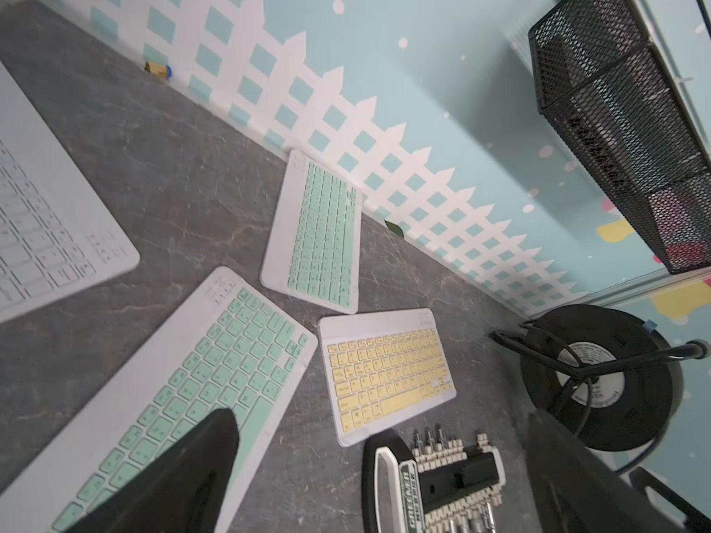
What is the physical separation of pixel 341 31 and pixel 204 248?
31.1 cm

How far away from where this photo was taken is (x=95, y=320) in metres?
0.280

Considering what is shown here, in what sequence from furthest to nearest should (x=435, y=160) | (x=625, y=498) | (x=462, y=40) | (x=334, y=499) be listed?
(x=435, y=160)
(x=462, y=40)
(x=334, y=499)
(x=625, y=498)

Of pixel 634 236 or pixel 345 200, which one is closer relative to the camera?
pixel 345 200

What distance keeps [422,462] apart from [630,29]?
1.599 feet

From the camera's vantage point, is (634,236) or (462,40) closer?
(462,40)

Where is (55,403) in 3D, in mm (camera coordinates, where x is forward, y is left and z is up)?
(247, 227, -97)

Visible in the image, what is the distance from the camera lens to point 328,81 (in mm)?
432

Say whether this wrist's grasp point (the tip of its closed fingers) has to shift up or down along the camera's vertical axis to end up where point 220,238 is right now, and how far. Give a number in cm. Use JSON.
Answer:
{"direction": "up", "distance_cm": 8.1}

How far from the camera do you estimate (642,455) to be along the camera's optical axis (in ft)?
1.410

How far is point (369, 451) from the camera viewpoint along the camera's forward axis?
369 millimetres

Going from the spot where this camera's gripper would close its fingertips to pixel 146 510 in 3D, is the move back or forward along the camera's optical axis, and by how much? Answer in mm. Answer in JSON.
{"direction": "back", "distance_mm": 28}

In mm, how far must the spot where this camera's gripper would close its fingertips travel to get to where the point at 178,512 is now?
55

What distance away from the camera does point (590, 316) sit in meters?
0.517

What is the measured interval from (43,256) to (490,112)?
0.541 m

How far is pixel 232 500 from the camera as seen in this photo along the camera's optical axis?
11.06 inches

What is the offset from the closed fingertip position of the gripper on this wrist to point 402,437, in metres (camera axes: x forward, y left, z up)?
(0.317, -0.059, -0.172)

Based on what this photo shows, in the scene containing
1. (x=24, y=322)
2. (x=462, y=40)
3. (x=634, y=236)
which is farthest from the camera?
(x=634, y=236)

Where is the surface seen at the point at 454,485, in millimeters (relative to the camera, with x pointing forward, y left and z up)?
(419, -142, -290)

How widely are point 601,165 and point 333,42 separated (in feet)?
1.166

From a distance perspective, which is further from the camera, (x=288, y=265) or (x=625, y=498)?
(x=288, y=265)

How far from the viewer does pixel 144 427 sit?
0.270 metres

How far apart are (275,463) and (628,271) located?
83.4 centimetres

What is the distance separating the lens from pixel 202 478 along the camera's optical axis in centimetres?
8.8

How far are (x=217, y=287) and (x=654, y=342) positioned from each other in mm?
645

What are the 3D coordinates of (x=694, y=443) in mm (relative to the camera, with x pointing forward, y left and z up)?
(529, -649, -317)

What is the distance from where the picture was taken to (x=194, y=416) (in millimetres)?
291
